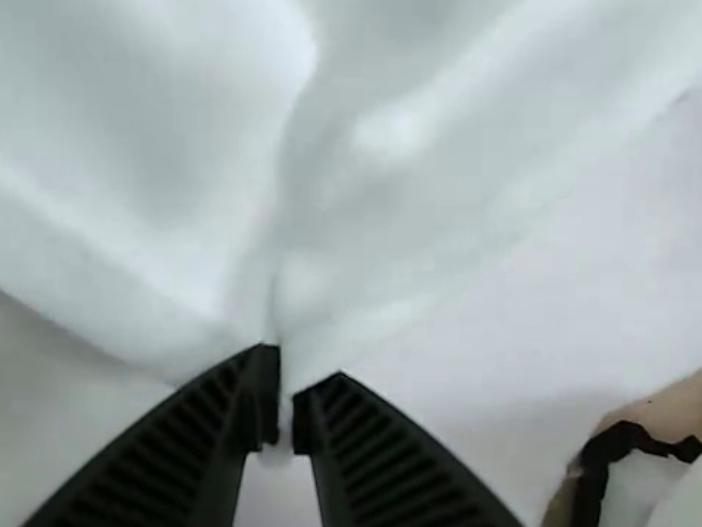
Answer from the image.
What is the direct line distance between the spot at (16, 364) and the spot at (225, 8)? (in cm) 8.9 cm
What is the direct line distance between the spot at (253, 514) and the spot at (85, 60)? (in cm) 12.7 cm
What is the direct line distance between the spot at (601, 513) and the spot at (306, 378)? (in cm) 13.0 cm
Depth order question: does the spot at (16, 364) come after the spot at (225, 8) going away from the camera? yep
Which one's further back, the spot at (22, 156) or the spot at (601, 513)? the spot at (601, 513)
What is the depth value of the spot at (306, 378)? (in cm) 13.2 cm
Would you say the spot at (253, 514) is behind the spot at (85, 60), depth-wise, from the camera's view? yep
